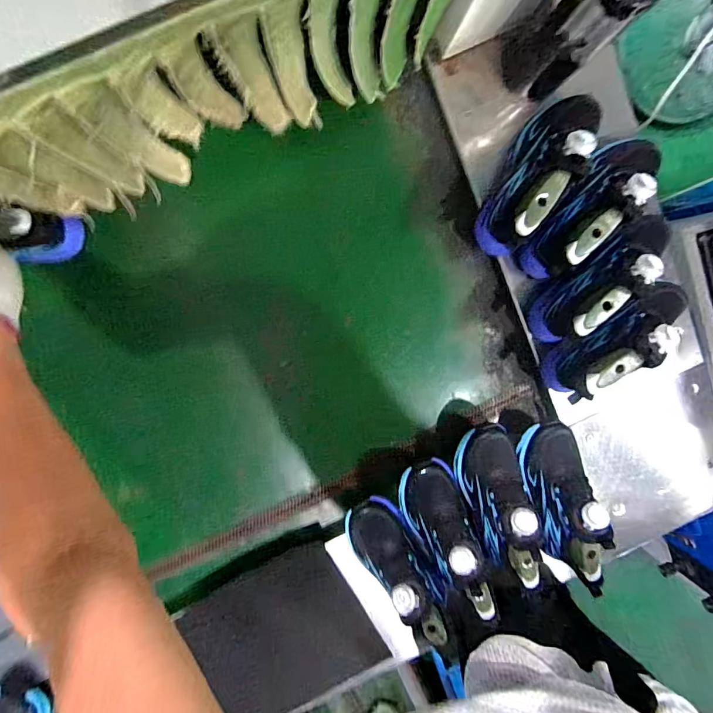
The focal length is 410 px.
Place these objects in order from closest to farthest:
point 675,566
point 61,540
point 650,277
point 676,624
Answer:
1. point 61,540
2. point 650,277
3. point 675,566
4. point 676,624

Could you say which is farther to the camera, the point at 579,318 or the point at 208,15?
the point at 579,318

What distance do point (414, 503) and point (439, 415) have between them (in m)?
0.13

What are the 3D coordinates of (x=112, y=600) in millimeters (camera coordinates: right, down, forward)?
(-148, 148, 251)

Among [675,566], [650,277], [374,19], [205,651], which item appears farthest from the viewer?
[675,566]

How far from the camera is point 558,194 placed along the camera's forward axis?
0.47 m

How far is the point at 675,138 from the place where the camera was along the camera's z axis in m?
1.31

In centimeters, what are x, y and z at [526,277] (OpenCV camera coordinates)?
(23.2, -10.8, 56.6)

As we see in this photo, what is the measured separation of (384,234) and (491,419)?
319 millimetres

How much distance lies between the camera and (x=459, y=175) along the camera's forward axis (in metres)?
0.56

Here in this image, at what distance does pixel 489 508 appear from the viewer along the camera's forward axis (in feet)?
1.82

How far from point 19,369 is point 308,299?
34.0 centimetres

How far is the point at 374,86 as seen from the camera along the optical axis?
49.2 centimetres

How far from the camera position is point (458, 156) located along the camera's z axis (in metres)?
0.55

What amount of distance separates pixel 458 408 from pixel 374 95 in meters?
0.43

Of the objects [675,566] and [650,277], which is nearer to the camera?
[650,277]

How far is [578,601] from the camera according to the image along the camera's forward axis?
2.17 meters

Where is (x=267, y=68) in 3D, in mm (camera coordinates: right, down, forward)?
(-87, -281, 404)

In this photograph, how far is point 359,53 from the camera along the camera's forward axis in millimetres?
437

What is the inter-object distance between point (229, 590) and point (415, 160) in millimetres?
682

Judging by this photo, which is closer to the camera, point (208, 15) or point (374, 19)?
point (208, 15)

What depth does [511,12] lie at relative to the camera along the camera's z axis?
0.47 meters

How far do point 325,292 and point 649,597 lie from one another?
231.0 centimetres
